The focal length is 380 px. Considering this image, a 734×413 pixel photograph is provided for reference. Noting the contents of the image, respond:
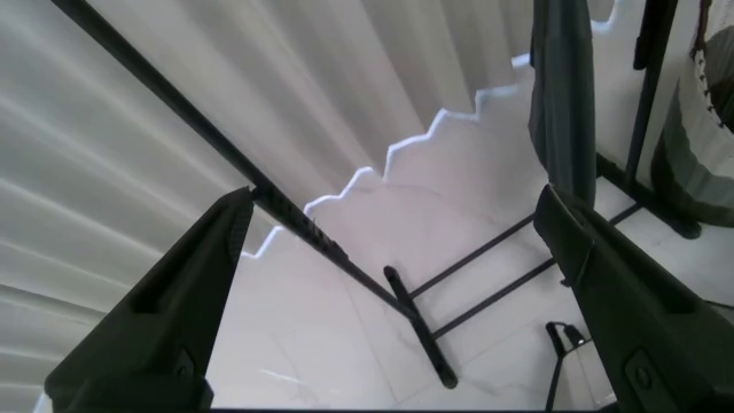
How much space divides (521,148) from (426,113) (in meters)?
0.36

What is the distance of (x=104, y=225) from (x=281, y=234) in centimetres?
59.4

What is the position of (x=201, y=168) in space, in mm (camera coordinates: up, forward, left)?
(134, 1191, 522)

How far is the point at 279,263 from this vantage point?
56.59 inches

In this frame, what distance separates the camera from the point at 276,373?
1.21 m

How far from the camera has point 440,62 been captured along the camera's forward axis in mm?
1231

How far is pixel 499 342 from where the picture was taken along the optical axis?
990mm

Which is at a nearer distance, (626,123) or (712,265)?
(712,265)

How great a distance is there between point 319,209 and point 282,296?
366 millimetres

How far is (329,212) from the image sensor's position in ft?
4.81

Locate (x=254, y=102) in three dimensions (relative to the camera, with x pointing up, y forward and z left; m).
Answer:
(0.324, 1.122, 0.332)

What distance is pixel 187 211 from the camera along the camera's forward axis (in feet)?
4.15

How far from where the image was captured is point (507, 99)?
4.535 feet

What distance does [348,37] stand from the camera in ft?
3.55

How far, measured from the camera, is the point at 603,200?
1.06m

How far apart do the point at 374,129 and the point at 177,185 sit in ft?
2.29

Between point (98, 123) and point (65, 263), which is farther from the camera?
point (65, 263)

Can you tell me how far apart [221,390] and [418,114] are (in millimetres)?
1187

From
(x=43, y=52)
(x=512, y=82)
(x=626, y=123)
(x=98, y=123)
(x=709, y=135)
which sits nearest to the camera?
(x=709, y=135)

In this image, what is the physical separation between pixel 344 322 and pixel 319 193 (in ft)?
1.71

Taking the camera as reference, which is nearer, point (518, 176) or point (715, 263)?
point (715, 263)

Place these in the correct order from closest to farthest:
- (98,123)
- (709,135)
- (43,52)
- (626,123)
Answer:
(709,135) < (43,52) < (98,123) < (626,123)

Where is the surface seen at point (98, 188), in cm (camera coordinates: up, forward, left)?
(6.2, 108.9, 78.6)
